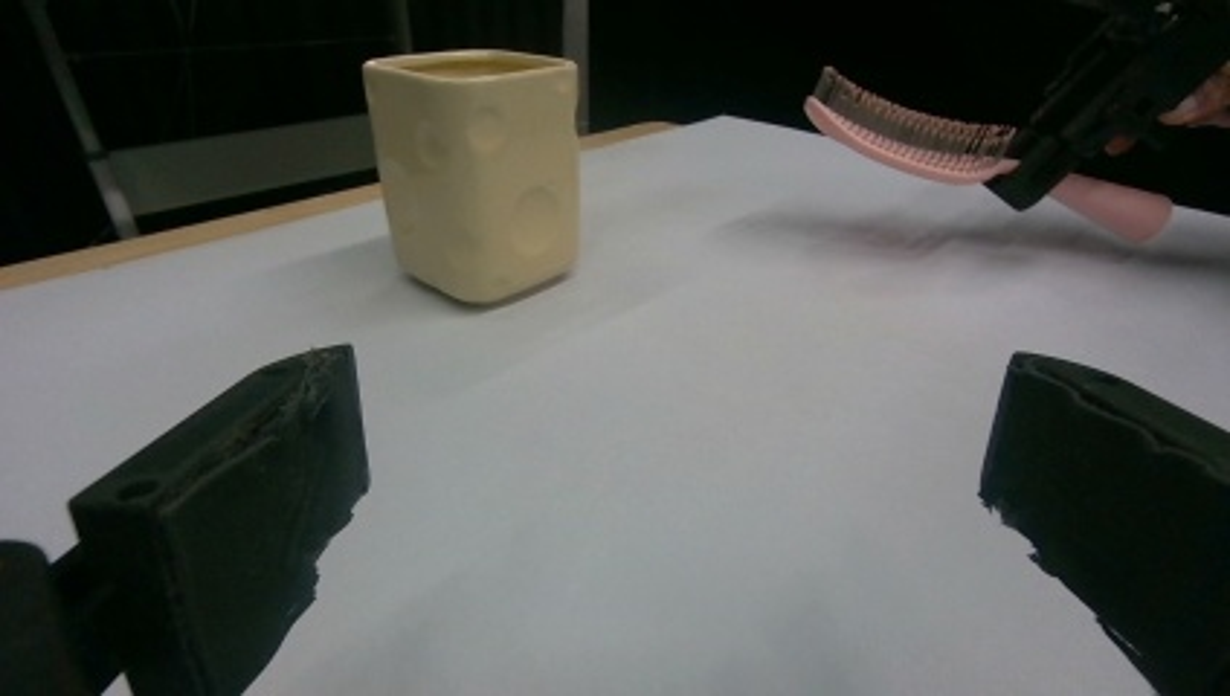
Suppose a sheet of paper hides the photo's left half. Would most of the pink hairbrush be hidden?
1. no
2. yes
1
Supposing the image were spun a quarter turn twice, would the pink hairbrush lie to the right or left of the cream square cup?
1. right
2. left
2
